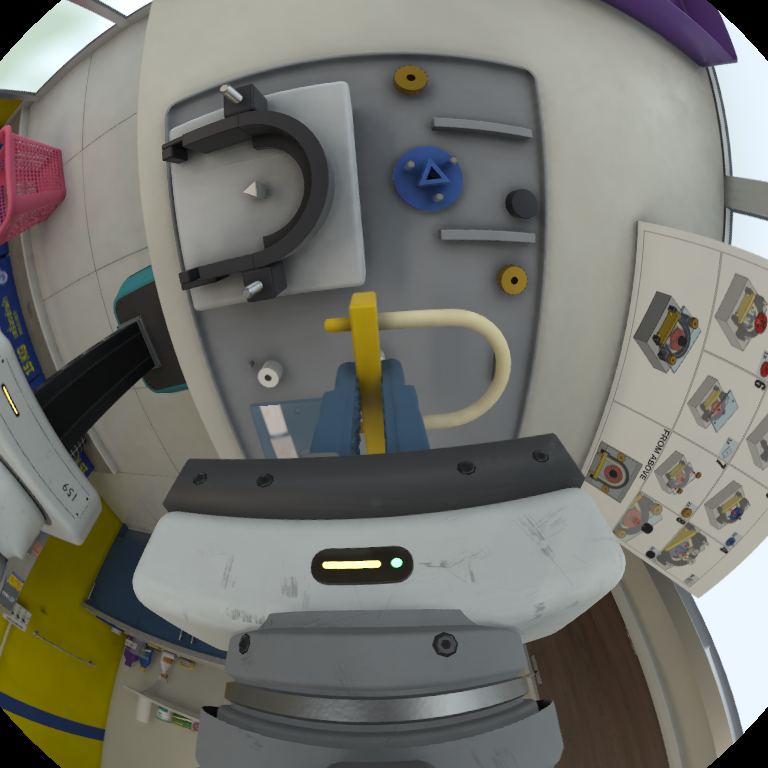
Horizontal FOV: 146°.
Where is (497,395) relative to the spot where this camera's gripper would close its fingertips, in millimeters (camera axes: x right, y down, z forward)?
(72, 11, 2)

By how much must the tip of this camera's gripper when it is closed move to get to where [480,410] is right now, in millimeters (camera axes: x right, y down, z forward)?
(64, 19, 7)

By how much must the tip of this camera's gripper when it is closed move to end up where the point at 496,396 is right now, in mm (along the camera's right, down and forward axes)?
(72, 11, 2)

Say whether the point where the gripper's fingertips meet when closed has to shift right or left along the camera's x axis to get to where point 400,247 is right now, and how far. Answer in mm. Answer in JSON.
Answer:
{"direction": "right", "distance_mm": 20}

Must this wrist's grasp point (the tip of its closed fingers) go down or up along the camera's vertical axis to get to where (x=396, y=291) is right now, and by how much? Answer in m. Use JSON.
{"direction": "up", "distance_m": 0.070}

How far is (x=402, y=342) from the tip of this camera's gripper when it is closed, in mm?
101

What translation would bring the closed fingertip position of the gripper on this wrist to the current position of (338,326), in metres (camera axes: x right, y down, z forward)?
(-0.015, -0.024, -0.020)

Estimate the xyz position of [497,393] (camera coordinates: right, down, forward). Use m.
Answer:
(0.065, 0.005, 0.165)

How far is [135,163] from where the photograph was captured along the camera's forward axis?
648 mm

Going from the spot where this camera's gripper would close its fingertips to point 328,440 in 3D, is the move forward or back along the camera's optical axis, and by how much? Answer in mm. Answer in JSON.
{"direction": "back", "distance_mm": 62}

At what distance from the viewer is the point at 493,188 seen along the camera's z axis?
19.3 centimetres

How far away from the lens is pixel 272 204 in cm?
15.3

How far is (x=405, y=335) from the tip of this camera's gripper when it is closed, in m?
0.101

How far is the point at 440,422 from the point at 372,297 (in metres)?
0.082

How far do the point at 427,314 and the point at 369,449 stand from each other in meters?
0.080

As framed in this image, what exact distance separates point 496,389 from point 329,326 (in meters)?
0.098

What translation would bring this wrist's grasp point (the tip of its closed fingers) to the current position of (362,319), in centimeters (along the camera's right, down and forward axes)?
(-0.2, -2.4, -3.4)

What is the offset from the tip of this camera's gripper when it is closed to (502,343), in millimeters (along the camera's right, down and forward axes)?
(69, -17, -14)

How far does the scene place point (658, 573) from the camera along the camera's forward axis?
326mm

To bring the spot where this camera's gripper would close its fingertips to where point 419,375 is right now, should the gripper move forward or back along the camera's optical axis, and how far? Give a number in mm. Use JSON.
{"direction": "forward", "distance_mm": 110}
